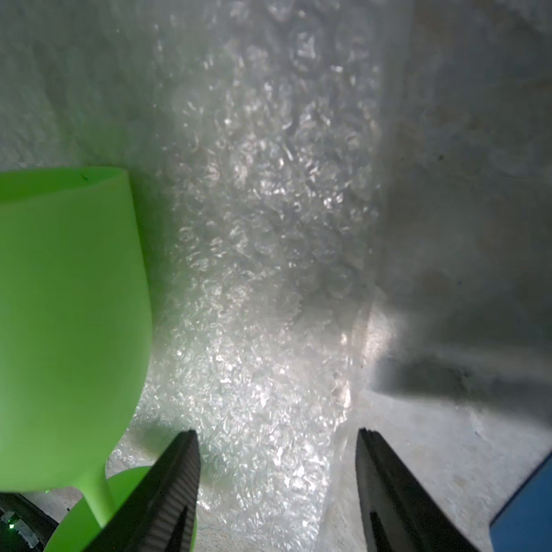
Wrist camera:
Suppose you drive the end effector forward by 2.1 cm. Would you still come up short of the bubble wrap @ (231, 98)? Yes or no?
yes
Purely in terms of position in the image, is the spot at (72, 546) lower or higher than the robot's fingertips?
The spot at (72, 546) is lower in the image.
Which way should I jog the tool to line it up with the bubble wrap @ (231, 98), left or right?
Left for the bubble wrap @ (231, 98).
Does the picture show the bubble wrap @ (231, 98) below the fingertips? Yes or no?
No.
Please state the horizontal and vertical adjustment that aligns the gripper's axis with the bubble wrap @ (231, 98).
It's 1.2 cm left and 9.0 cm up in the gripper's frame.
